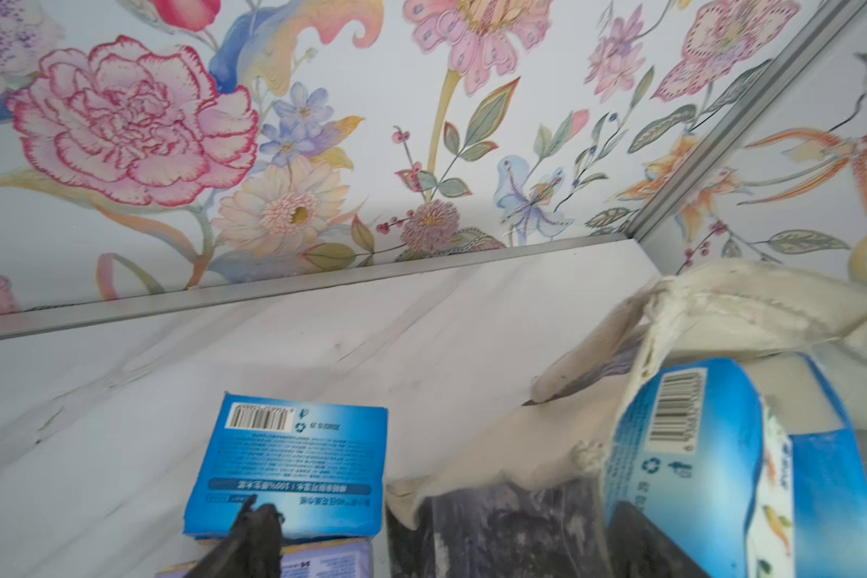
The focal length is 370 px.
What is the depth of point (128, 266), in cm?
36.6
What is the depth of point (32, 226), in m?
0.30
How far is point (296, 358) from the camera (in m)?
0.39
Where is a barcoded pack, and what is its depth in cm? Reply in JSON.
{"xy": [301, 456], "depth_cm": 27.8}
